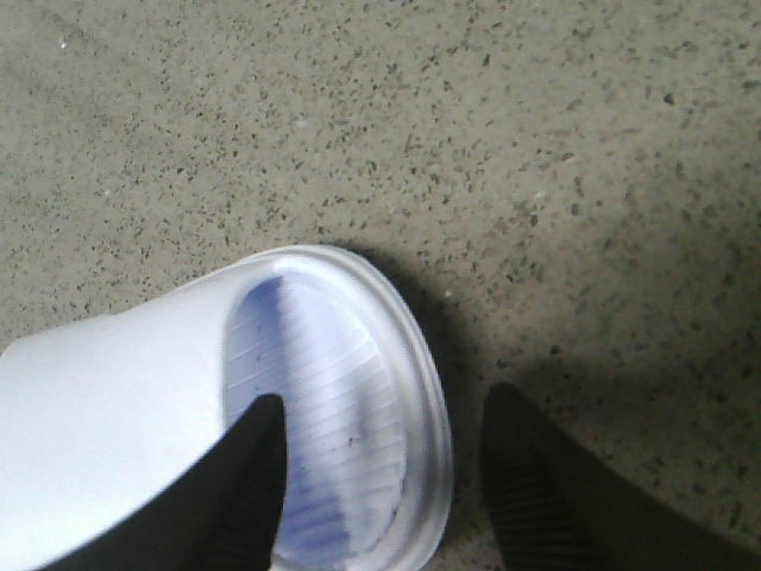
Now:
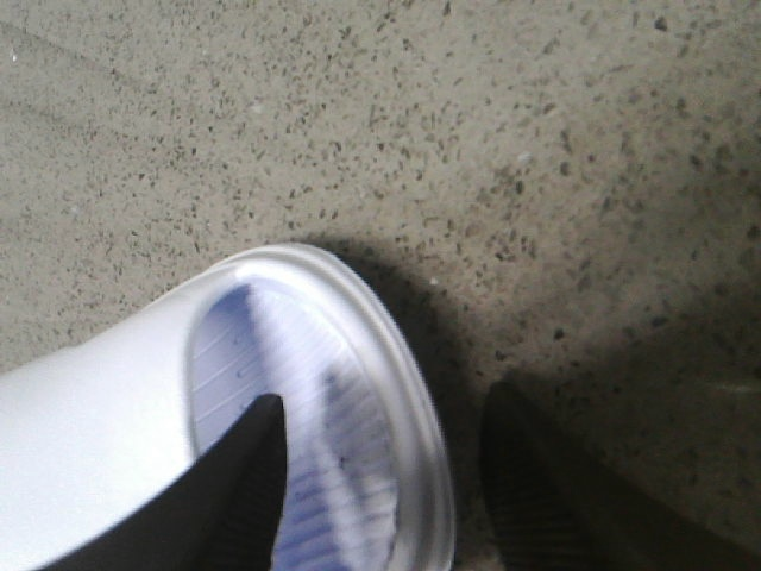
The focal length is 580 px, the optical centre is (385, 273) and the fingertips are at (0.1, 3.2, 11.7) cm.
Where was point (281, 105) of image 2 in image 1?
[324, 123]
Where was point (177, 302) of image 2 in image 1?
[218, 284]
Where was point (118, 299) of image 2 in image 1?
[141, 280]
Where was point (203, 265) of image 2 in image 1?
[232, 257]
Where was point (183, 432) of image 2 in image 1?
[218, 396]
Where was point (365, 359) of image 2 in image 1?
[386, 351]
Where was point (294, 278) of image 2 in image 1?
[328, 275]
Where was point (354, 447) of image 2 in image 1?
[364, 428]
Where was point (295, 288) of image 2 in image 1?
[328, 284]
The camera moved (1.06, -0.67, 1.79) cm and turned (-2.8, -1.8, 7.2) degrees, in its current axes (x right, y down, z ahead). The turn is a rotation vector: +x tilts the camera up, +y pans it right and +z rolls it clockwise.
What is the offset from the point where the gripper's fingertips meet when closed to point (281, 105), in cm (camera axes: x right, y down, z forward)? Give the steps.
Match in image 1: (324, 123)
Lens distortion: small
With the camera's turn undone = (324, 123) rotated by (2.8, 1.8, -7.2) degrees = (321, 101)
Parallax in x = 321 - 281 = 40 px
Pixels from centre = 321 - 385 = -64 px
Depth = (focal length * move right - pixels from centre * move ahead) / parallax = (580 * 1.06 - (-64) * 1.79) / 40 = (614.8 - (-114.56)) / 40 = 729.36 / 40 = 18.2 cm
Right of the camera = (x - centre x) * depth / focal length = (281 - 385) * 18.2 / 580 = -3.3 cm
Down from the camera = (y - centre y) * depth / focal length = (105 - 273) * 18.2 / 580 = -5.3 cm
Offset = (right, down, depth) - fingertips = (-3.3, -5.3, 18.2) - (0.1, 3.2, 11.7) = (-3.4, -8.5, 6.5) cm
Between the fingers? no
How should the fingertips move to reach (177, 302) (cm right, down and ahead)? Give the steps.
Match in image 1: (218, 284)
Lens distortion: small
With the camera's turn undone = (218, 284) rotated by (2.8, 1.8, -7.2) degrees = (239, 275)
Parallax in x = 239 - 177 = 62 px
Pixels from centre = 239 - 385 = -146 px
Depth = (focal length * move right - pixels from centre * move ahead) / parallax = (580 * 1.06 - (-146) * 1.79) / 62 = (614.8 - (-261.34)) / 62 = 876.14 / 62 = 14.1 cm
Right of the camera = (x - centre x) * depth / focal length = (177 - 385) * 14.1 / 580 = -5.1 cm
Down from the camera = (y - centre y) * depth / focal length = (302 - 273) * 14.1 / 580 = 0.7 cm
Offset = (right, down, depth) - fingertips = (-5.1, 0.7, 14.1) - (0.1, 3.2, 11.7) = (-5.2, -2.5, 2.4) cm
Between the fingers? no
